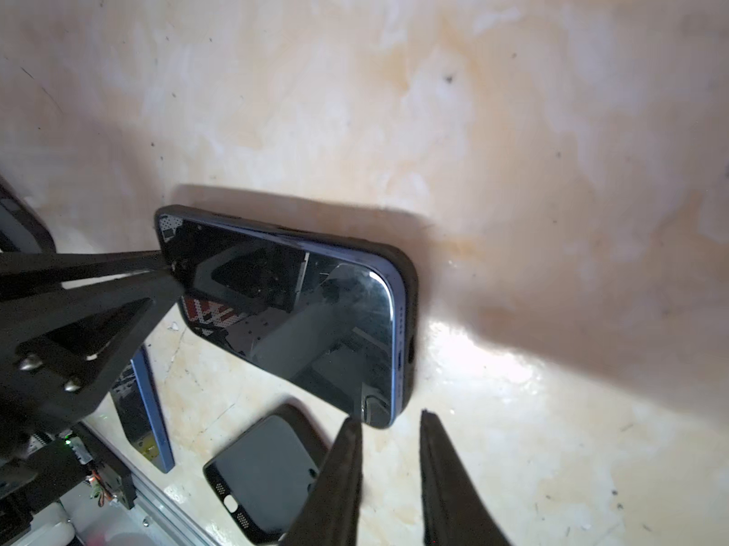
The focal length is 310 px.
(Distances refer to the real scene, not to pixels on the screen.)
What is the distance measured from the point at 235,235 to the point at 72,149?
17.2cm

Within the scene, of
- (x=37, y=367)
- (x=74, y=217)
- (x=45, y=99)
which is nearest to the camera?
(x=37, y=367)

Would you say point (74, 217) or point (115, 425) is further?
point (115, 425)

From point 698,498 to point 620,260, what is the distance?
7.7cm

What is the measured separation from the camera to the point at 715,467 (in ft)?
0.271

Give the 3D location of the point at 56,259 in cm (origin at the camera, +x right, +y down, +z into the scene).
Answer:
(-15.5, -0.7, 16.8)

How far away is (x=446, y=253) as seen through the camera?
10.5cm

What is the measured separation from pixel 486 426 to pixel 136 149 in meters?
0.222

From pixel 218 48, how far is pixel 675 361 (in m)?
0.190

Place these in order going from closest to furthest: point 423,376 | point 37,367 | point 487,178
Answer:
point 487,178, point 423,376, point 37,367

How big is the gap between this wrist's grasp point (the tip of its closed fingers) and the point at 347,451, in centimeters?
2.2

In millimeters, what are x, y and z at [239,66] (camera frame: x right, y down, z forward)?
(-49, -78, 126)

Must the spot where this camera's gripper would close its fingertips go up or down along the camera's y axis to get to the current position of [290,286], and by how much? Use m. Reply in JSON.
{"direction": "up", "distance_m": 0.043}

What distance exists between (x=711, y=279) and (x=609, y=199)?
31 mm

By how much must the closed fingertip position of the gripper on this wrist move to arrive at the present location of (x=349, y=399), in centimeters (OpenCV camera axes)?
(-1.3, 0.1, 3.4)

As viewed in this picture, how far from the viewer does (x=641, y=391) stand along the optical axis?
8.7cm

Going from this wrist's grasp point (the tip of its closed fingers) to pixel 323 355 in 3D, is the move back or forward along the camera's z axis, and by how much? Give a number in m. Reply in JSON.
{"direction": "forward", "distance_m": 0.034}

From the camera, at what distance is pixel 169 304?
0.178 metres

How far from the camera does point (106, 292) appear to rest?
0.156m

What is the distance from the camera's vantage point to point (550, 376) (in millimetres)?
100

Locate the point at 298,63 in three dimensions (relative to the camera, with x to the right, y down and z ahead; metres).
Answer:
(-0.023, -0.071, 0.112)

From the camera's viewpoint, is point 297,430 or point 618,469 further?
point 297,430

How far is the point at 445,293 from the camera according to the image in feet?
0.362

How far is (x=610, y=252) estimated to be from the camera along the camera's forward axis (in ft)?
0.262

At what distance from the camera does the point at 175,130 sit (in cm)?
15.9

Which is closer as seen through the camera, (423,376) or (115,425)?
(423,376)

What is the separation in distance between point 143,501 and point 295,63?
1.684ft
